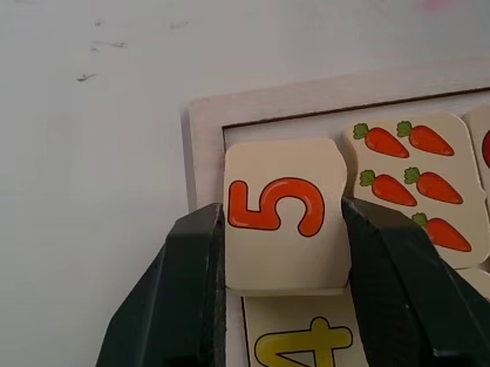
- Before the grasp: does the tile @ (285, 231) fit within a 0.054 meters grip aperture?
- yes
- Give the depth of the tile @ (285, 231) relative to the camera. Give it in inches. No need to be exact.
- 4 inches
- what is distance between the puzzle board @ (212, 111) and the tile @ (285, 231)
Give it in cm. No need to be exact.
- 4 centimeters
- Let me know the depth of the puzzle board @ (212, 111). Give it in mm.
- 118 millimeters
